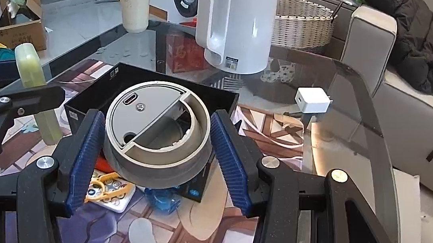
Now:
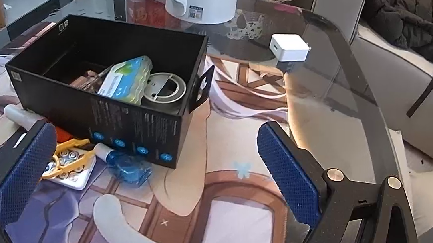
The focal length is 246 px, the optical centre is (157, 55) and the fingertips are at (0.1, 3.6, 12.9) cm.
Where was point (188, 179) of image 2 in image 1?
[210, 211]
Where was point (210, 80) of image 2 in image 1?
[238, 129]
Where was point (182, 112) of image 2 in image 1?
[211, 158]
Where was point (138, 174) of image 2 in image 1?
[169, 204]
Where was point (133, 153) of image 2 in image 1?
[167, 187]
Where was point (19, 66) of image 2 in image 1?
[77, 107]
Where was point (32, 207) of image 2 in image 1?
[77, 223]
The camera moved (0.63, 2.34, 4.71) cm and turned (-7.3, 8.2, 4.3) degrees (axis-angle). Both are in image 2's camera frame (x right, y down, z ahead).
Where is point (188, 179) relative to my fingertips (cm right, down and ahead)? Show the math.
Same point in image 1: (210, 211)
Lens distortion: too large to triangulate
Depth ≈ 19.4 cm
Right of the camera ≈ 2.7 cm
Down from the camera ≈ 10.8 cm
From the fingertips = (right, down, depth) − fingertips = (2.7, 10.8, 19.4) − (0.1, 3.6, 12.9) = (2.6, 7.2, 6.5) cm
Between the fingers? no
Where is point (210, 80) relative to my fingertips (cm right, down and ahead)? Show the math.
Same point in image 1: (238, 129)
Lens distortion: too large to triangulate
Depth ≈ 21.6 cm
Right of the camera = (x − centre x) × depth / focal length = (210 − 157) × 21.6 / 246 = 4.7 cm
Down from the camera = (y − centre y) × depth / focal length = (80 − 55) × 21.6 / 246 = 2.2 cm
From the fingertips = (right, down, depth) − fingertips = (4.7, 2.2, 21.6) − (0.1, 3.6, 12.9) = (4.6, -1.4, 8.7) cm
Between the fingers? no
